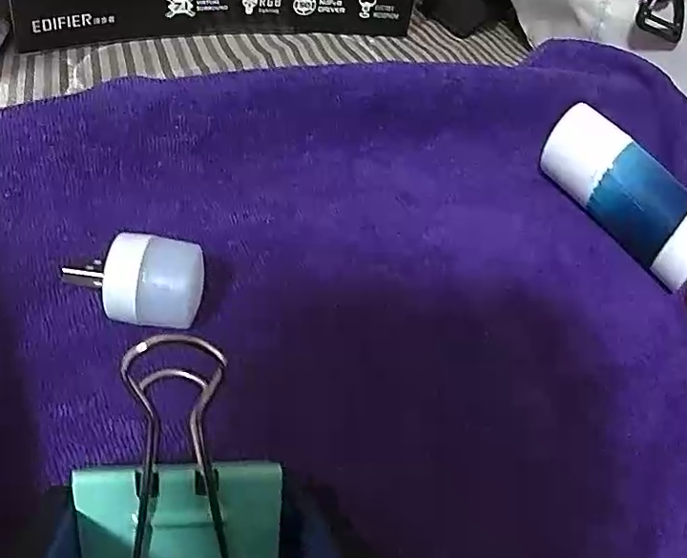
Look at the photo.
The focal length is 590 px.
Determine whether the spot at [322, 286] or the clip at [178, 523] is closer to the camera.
the clip at [178, 523]
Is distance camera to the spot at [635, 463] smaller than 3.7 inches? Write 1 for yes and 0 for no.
0
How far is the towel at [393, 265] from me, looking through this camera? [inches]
7.1 inches
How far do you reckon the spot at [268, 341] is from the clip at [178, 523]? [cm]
6.0 centimetres
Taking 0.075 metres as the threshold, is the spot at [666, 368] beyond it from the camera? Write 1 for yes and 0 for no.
1
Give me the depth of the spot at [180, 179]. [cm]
17.4 centimetres
